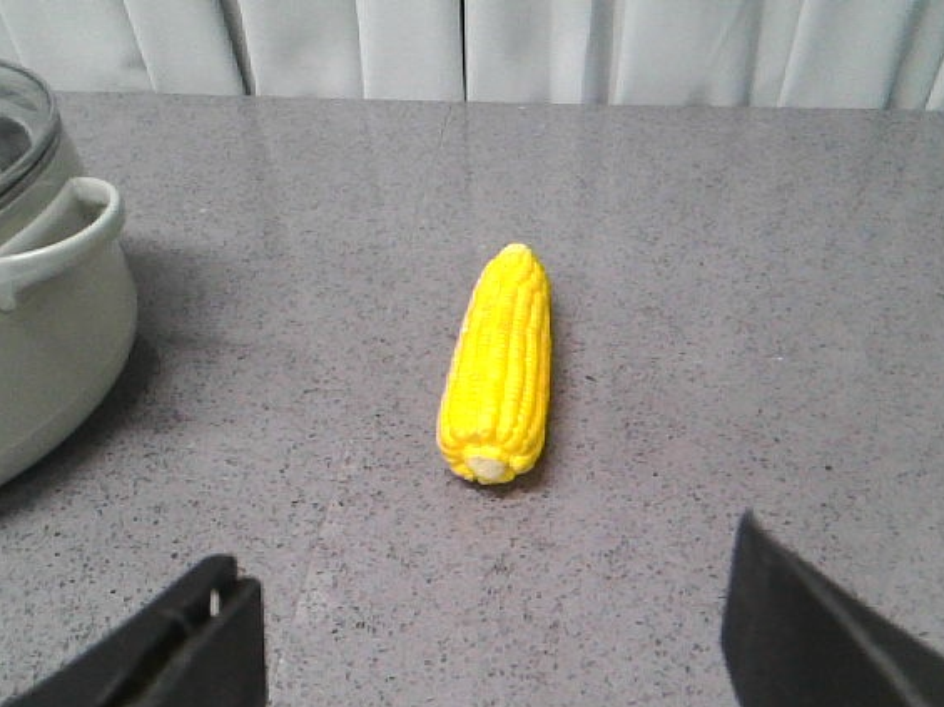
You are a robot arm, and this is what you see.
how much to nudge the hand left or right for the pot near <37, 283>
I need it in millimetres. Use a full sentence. With respect to the gripper tips, the lateral displacement of the pot near <37, 283> is 182 millimetres left.
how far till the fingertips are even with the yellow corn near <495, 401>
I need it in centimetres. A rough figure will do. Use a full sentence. The remaining forward travel before the fingers are even with the yellow corn near <495, 401> is 25 centimetres.
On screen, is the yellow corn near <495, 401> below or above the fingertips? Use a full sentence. In the photo, the yellow corn near <495, 401> is above the fingertips.
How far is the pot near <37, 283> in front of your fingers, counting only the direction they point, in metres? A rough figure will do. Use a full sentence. Projected onto the approach axis, the distance from the fingertips to the pot near <37, 283> comes to 0.23 metres.
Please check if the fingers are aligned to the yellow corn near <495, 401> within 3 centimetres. No.
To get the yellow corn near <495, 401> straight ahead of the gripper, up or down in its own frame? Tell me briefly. It's down in the gripper's frame.
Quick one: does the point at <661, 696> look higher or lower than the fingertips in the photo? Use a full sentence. In the photo, the point at <661, 696> appears lower than the fingertips.
